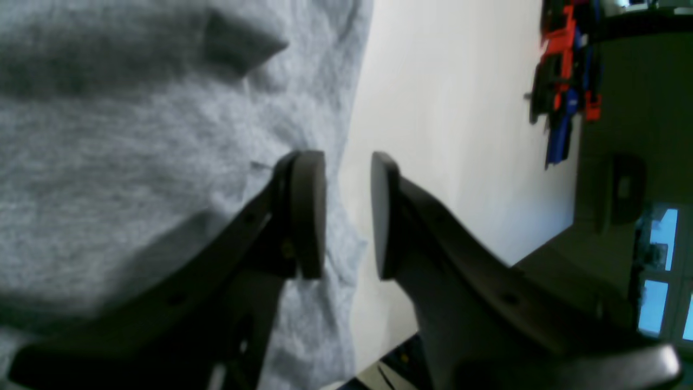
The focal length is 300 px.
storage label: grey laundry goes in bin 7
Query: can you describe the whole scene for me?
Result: a black gripper is reaching over a white surface with a rumpled heathered grey piece of fabric spread across the left side. past the edge of the surface there's a greyish-green floor, with some red, blue and black items near the top right. bright window-like panes show at the lower right.
Query: Which is closer to where the photo was taken from, the T-shirt seen at (135, 135) or pixel (528, 254)?
Result: The T-shirt seen at (135, 135)
Query: From the camera's point of view, which is nearer: pixel (223, 131) or pixel (182, 18)?
Result: Pixel (182, 18)
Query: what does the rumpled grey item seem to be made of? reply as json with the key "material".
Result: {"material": "fabric"}
Query: If I'm looking through this camera, how far away is pixel (636, 176), in cm?
Result: About 152.7 cm
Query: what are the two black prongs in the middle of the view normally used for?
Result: they're used for gripping and picking things up.
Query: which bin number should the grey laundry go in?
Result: the grey laundry should go in bin 7.
